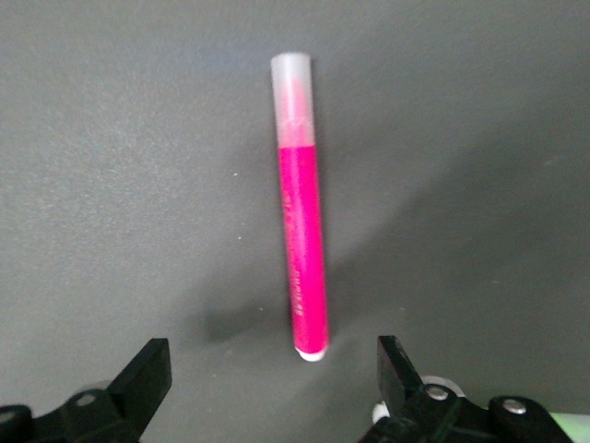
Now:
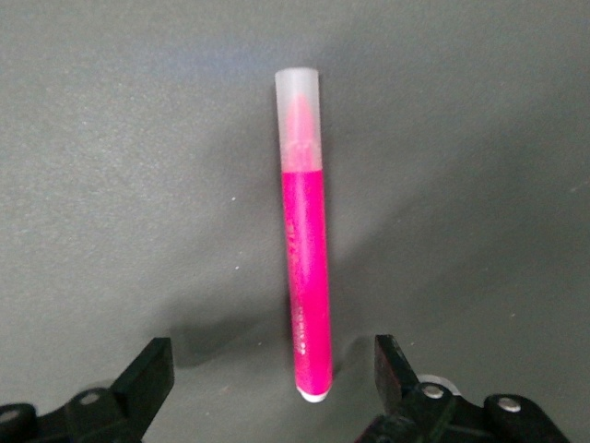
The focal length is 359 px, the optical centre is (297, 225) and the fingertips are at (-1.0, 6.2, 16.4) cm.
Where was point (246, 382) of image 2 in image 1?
[250, 348]
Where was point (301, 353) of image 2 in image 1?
[299, 315]
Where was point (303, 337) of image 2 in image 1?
[300, 300]
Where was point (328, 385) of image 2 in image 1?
[325, 345]
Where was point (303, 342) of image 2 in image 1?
[300, 305]
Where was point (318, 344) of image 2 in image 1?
[314, 306]
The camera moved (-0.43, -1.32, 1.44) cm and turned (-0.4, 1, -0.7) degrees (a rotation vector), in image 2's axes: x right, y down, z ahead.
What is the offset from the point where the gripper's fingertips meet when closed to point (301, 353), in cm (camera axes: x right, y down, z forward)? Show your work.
Match in image 1: (299, 315)
Lens distortion: small
Corrected for the turn = (299, 315) rotated by (0.4, -1, 0.7) degrees = (292, 312)
Parallax in y = 312 − 353 = -41 px
Pixels from centre = 312 − 225 = 87 px
Depth = (focal length × move down − pixels from centre × move ahead) ÷ parallax = (359 × (-1.32) − 87 × 1.44) ÷ (-41) = (-473.88 − 125.28) ÷ (-41) = -599.16 ÷ (-41) = 14.6 cm
Right of the camera = (x − centre x) × depth ÷ focal length = (301 − 297) × 14.6 ÷ 359 = 0.2 cm
Down from the camera = (y − centre y) × depth ÷ focal length = (353 − 225) × 14.6 ÷ 359 = 5.2 cm
From the fingertips = (right, down, depth) − fingertips = (0.2, 5.2, 14.6) − (-1.0, 6.2, 16.4) = (1.2, -1.0, -1.8) cm
Between the fingers? maybe
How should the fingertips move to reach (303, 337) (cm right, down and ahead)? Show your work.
Match in image 1: (300, 300)
Lens distortion: small
Corrected for the turn = (300, 300) rotated by (0.4, -1, 0.7) degrees = (293, 297)
Parallax in y = 297 − 337 = -40 px
Pixels from centre = 297 − 225 = 72 px
Depth = (focal length × move down − pixels from centre × move ahead) ÷ parallax = (359 × (-1.32) − 72 × 1.44) ÷ (-40) = (-473.88 − 103.68) ÷ (-40) = -577.56 ÷ (-40) = 14.4 cm
Right of the camera = (x − centre x) × depth ÷ focal length = (303 − 297) × 14.4 ÷ 359 = 0.2 cm
Down from the camera = (y − centre y) × depth ÷ focal length = (337 − 225) × 14.4 ÷ 359 = 4.5 cm
From the fingertips = (right, down, depth) − fingertips = (0.2, 4.5, 14.4) − (-1.0, 6.2, 16.4) = (1.2, -1.7, -2.0) cm
Between the fingers? no
